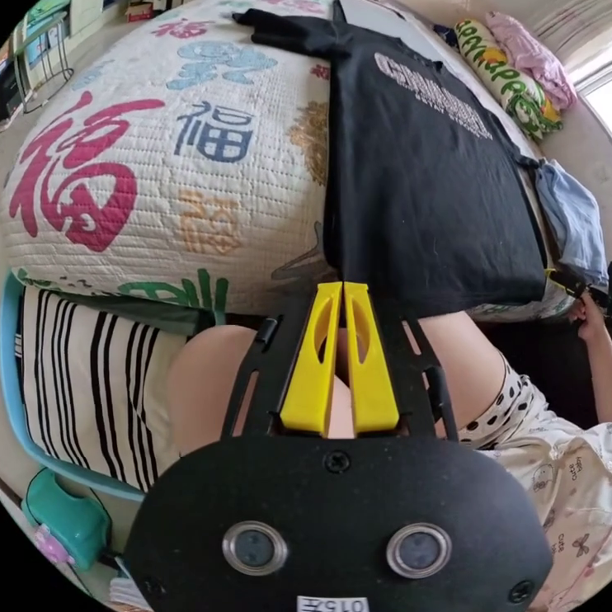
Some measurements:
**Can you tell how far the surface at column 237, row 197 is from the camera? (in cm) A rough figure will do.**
about 25cm

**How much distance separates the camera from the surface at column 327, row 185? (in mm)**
about 274mm

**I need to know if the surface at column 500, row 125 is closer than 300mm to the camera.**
no

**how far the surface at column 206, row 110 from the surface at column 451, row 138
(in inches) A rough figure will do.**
about 21in

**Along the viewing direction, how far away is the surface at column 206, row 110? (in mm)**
about 235mm

